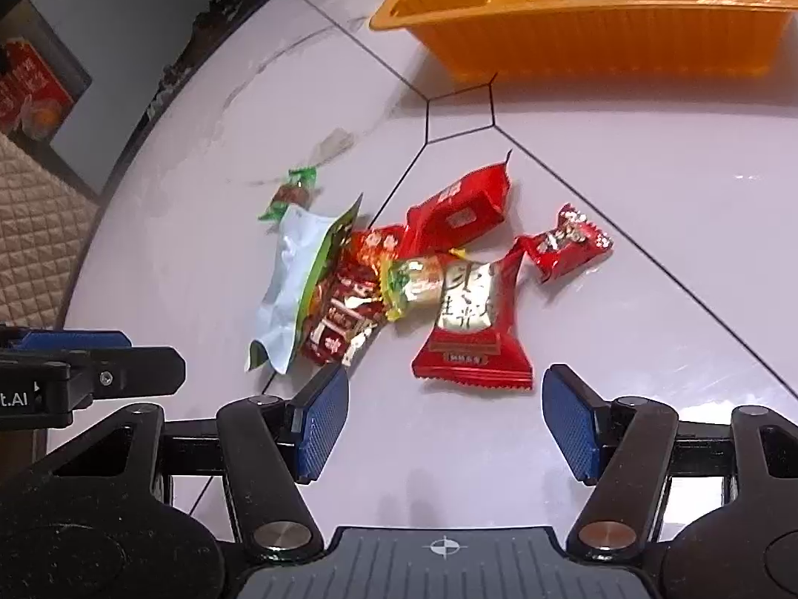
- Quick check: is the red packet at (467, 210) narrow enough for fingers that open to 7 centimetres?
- Yes.
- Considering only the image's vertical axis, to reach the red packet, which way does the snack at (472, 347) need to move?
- Up.
